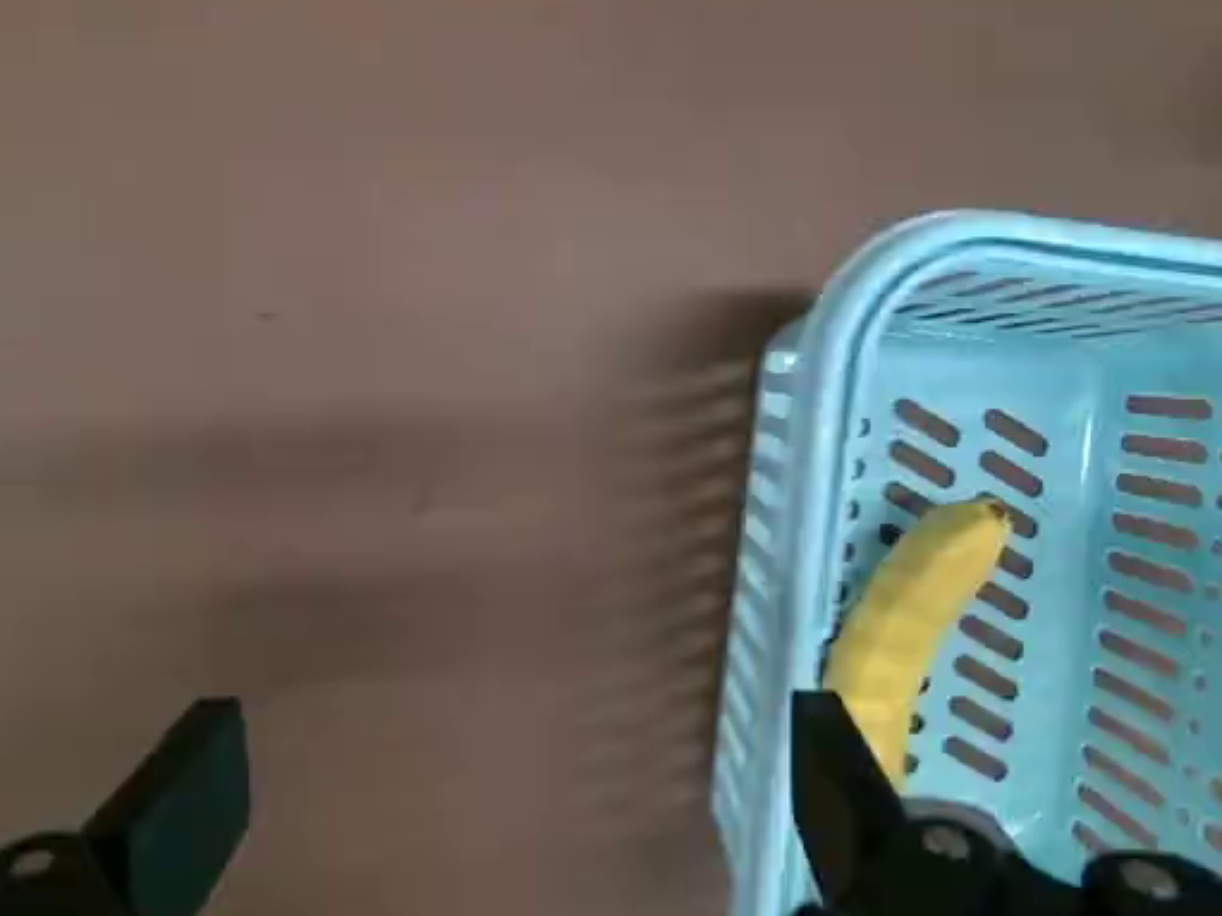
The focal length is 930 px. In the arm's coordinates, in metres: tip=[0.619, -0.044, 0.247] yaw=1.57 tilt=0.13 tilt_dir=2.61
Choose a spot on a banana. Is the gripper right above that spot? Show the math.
Banana: pixel (917, 596)
Where the gripper would land: (523, 500)
Offset right in the picture ~ 0.151 m
Offset up in the picture ~ -0.034 m
Picture right, in the arm's axes = (cos(yaw), sin(yaw)) = (cos(1.57), sin(1.57)) = (0.001, 1.000)
Picture up, in the arm's axes = (-sin(yaw), cos(yaw)) = (-1.000, 0.001)
Move = offset right * picture right + offset up * picture up = 0.151 * (0.001, 1.000) + (-0.034) * (-1.000, 0.001) = (0.034, 0.151) m
Goal = tip + move = (0.619, -0.044) + (0.034, 0.151) = (0.653, 0.107) m
Distance to move = sqrt(0.034**2 + 0.151**2) = 0.155 m
Lined up (within 0.02 m)? 0.155 >= 0.02, so no
